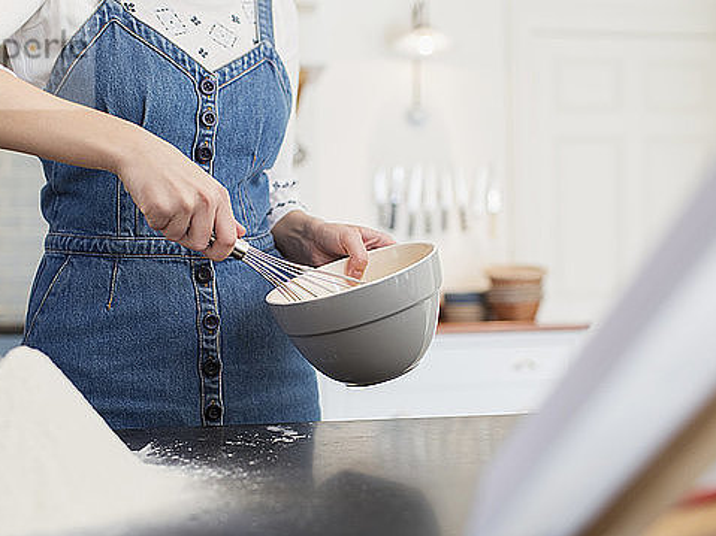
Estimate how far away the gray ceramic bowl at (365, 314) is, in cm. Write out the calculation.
Edges: (274, 320), (440, 255)
Actual size ≈ 14.0 cm
Apparent size = √((440 - 274)² + (320 - 255)²) = 178 px
Focal length ≈ 840 px
Depth = focal length × actual size / apparent size = 840 × 14.0 / 178 = 66.1 cm
